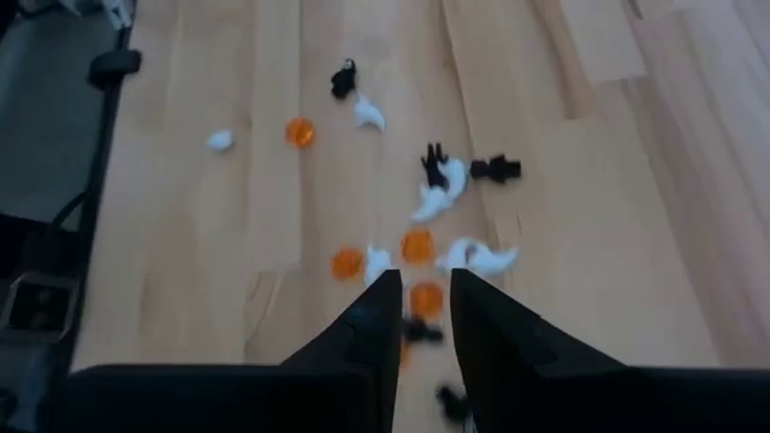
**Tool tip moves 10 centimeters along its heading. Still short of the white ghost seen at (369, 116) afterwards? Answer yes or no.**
Yes

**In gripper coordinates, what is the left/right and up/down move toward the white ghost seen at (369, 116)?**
24 millimeters to the left, then 21 millimeters up

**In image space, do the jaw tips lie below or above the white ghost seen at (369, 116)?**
Below

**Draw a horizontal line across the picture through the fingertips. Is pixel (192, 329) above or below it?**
Below

